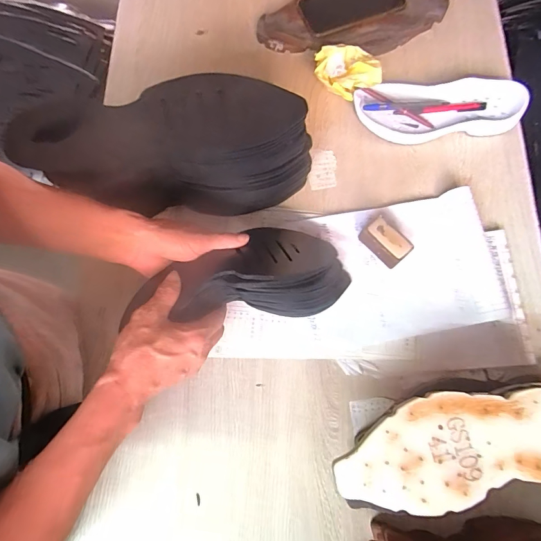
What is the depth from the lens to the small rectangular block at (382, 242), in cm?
52.8
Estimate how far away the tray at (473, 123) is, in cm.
59.3
